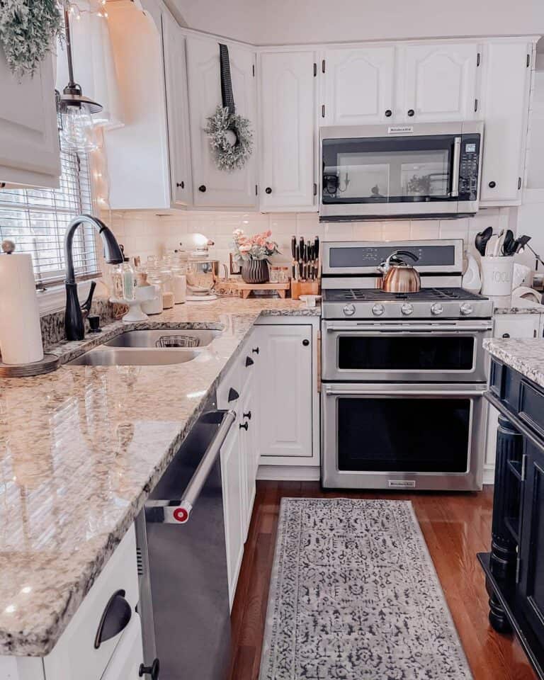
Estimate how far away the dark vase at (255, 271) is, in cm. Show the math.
Endpoints: (240, 272), (269, 272)
Actual size ≈ 16.6 cm
Apparent size = 269 − 240 = 29 px
Focal length ≈ 530 px
Distance from the camera = focal length × actual size ÷ apparent size = 530 × 16.6 ÷ 29 = 303.4 cm
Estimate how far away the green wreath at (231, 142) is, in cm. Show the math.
Endpoints: (225, 107), (226, 171)
Actual size ≈ 33.3 cm
Apparent size = √((226 − 225)² + (171 − 107)²) = 64 px
Distance from the camera = focal length × actual size ÷ apparent size = 530 × 33.3 ÷ 64 = 275.8 cm
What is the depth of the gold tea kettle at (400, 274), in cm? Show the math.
Endpoints: (400, 250), (400, 294)
Actual size ≈ 23.2 cm
Apparent size = 294 − 250 = 44 px
Distance from the camera = focal length × actual size ÷ apparent size = 530 × 23.2 ÷ 44 = 279.5 cm
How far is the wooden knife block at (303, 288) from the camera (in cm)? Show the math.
Endpoints: (290, 288), (319, 288)
Actual size ≈ 16.4 cm
Apparent size = 319 − 290 = 29 px
Distance from the camera = focal length × actual size ÷ apparent size = 530 × 16.4 ÷ 29 = 299.7 cm
